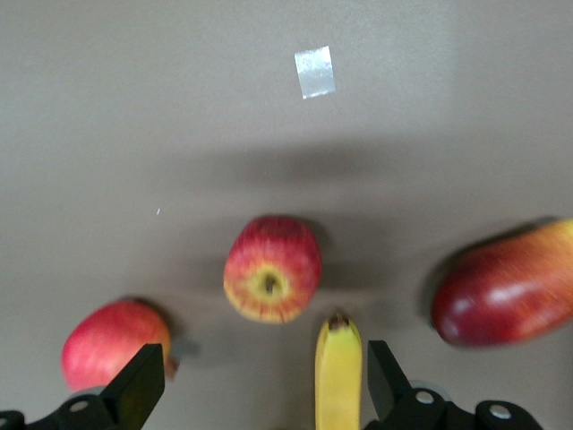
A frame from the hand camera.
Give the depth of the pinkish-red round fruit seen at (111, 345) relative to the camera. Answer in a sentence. The z-distance from the camera to the pinkish-red round fruit seen at (111, 345) is 0.257 m.
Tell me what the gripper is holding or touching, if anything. Nothing that can be seen
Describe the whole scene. Several pieces of fruit lie on a plain grey surface: a yellow banana, a red and yellow apple, a pinkish-red round fruit and a larger red and yellow fruit that looks like a mango. A small shiny silvery patch is on the surface above them. Two black gripper fingers reach in from the bottom of the photo.
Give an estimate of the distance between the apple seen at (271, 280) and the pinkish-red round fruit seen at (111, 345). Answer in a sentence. Taking depth into account, the apple seen at (271, 280) and the pinkish-red round fruit seen at (111, 345) are 0.137 m apart.
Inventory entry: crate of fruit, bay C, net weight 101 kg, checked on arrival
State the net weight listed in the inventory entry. 101 kg
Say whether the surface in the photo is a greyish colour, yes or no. Yes, the surface is a plain greyish colour.
